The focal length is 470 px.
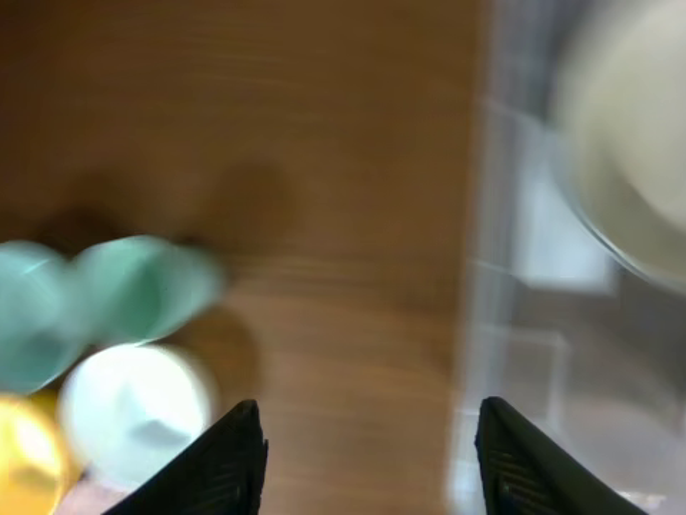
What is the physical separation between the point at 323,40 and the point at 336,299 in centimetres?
21.0

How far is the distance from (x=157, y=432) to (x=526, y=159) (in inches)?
15.61

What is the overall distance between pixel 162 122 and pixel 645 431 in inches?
18.57

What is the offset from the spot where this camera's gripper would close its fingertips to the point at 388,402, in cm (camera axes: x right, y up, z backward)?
(3.2, -8.8, -29.2)

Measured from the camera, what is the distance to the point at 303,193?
0.39 meters

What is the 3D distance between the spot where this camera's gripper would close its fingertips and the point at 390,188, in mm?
294

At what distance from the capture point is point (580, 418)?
358 millimetres

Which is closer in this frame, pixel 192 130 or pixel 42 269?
pixel 192 130

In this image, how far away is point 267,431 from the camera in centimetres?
41.1

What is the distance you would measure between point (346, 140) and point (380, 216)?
6.7 cm

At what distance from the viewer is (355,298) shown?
38.6cm

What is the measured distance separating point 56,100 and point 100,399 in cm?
26.8

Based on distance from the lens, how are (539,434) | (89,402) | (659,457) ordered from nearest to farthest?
(539,434) < (659,457) < (89,402)

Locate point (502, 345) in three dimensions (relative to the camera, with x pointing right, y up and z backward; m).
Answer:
(0.129, -0.071, -0.365)

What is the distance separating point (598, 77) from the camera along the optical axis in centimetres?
31.3

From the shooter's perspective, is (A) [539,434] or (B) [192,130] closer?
(A) [539,434]

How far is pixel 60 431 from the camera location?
426 millimetres

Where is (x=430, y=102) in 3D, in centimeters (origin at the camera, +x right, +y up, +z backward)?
(7.0, 12.2, -36.2)

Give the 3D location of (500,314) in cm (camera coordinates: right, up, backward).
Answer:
(12.7, -4.5, -36.4)

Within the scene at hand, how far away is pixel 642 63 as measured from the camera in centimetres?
30.6

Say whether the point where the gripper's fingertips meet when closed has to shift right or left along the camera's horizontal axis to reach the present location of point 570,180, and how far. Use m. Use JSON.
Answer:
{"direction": "right", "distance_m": 0.155}

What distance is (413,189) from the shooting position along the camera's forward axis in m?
0.37

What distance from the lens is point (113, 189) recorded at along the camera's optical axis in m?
0.42

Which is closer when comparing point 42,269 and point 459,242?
point 459,242

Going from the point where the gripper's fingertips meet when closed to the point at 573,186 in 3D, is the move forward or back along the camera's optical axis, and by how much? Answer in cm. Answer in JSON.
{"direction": "forward", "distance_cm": 22.1}

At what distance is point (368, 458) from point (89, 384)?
9.94 inches

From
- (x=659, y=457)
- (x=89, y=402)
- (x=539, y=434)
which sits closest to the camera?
(x=539, y=434)
